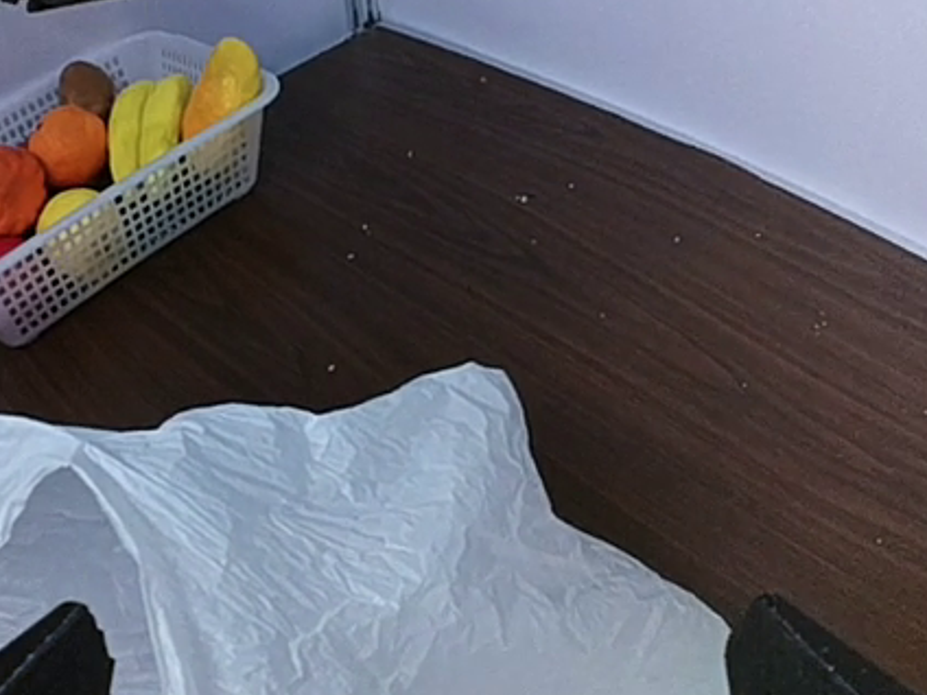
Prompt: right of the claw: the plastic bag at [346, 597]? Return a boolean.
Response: False

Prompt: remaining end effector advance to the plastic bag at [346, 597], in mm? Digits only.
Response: 45

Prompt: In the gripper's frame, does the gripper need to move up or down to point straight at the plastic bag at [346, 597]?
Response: down

